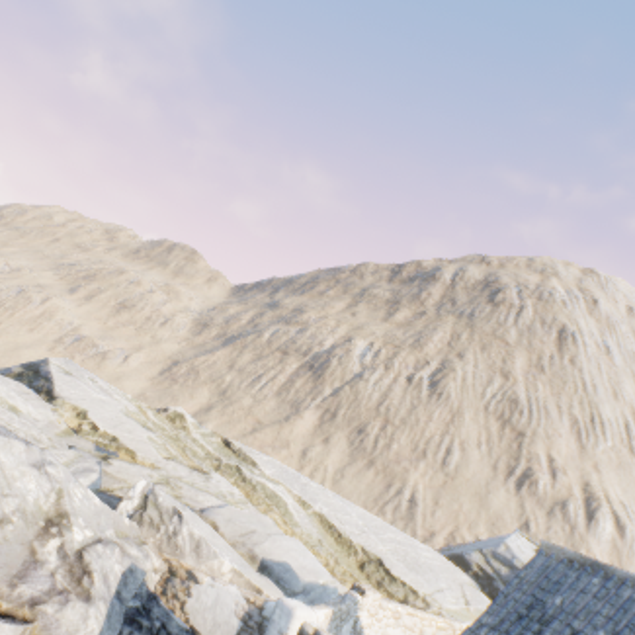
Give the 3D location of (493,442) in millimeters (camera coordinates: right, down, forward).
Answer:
(17326, 13105, 65601)

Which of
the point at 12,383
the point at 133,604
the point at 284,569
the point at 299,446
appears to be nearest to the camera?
the point at 133,604

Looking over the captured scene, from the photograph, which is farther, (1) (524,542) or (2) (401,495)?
(2) (401,495)

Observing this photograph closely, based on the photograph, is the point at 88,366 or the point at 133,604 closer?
the point at 133,604

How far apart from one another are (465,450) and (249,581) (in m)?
51.7

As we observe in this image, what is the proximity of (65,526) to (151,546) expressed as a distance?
9.79 feet

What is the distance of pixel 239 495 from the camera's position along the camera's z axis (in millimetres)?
22523

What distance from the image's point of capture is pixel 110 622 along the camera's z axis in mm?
11346

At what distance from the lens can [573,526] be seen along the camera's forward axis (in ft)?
184

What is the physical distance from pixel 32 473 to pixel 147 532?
3662 millimetres

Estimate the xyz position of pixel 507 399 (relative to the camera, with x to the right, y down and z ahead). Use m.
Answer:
(20.18, 9.48, 71.42)

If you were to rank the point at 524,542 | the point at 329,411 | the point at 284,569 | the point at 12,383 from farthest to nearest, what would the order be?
the point at 329,411
the point at 524,542
the point at 12,383
the point at 284,569

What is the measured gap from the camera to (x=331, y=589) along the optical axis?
17990 mm

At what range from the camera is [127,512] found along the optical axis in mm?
14990

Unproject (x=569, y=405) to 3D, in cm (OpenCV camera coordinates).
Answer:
(2715, 1023, 7286)

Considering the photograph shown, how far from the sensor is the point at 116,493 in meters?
18.2

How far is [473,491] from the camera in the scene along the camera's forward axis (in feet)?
193

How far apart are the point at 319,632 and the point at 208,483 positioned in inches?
392

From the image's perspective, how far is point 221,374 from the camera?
7462cm

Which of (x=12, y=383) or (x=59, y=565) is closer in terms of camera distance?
(x=59, y=565)

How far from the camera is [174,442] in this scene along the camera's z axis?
2427 centimetres

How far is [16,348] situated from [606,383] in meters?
69.5

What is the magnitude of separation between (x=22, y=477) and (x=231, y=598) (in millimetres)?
5493
